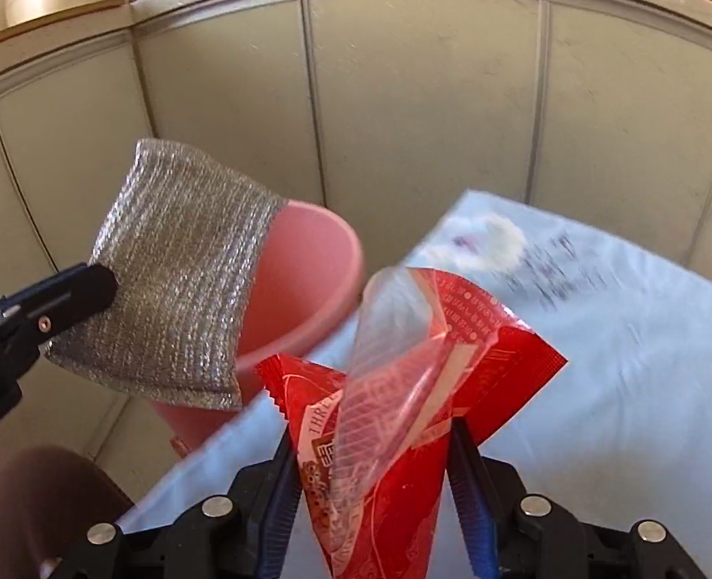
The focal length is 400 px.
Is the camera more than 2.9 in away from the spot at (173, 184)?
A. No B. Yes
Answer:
B. Yes
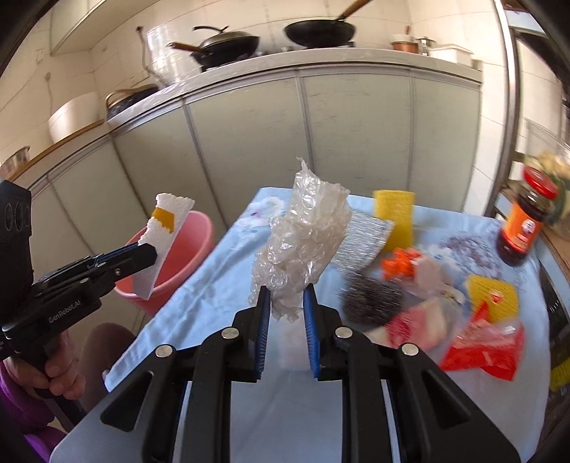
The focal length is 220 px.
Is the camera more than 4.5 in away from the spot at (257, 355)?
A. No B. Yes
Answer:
A. No
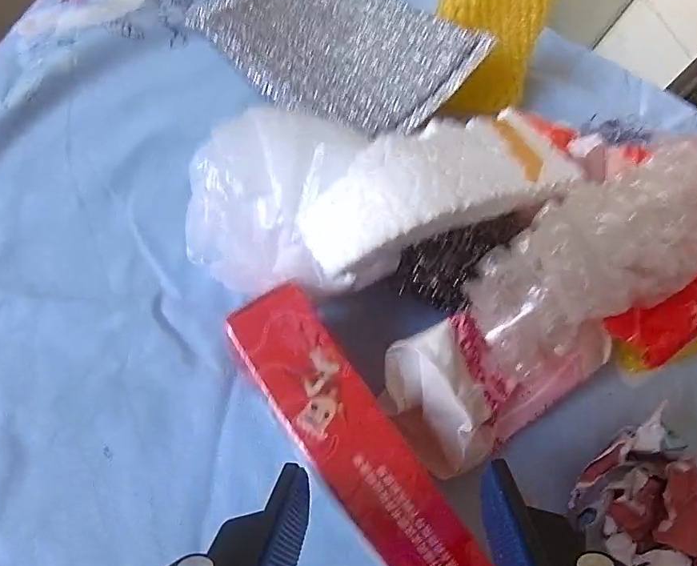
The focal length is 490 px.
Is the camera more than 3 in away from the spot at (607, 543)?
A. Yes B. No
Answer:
A. Yes
